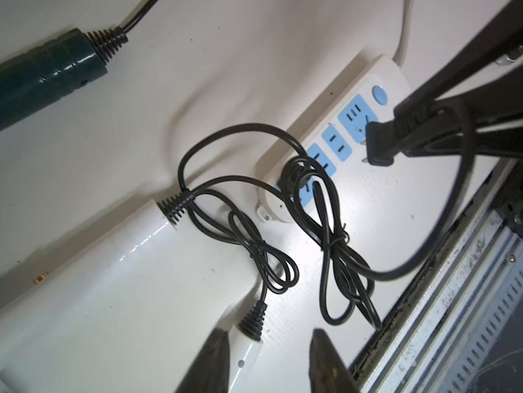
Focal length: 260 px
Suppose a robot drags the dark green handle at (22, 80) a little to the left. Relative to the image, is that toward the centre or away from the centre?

Away from the centre

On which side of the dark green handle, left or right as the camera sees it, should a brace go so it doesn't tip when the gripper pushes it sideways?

Left

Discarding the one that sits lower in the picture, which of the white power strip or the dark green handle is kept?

The dark green handle

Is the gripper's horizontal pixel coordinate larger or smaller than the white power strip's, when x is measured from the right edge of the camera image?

Larger

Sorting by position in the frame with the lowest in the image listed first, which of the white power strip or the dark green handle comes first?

The white power strip

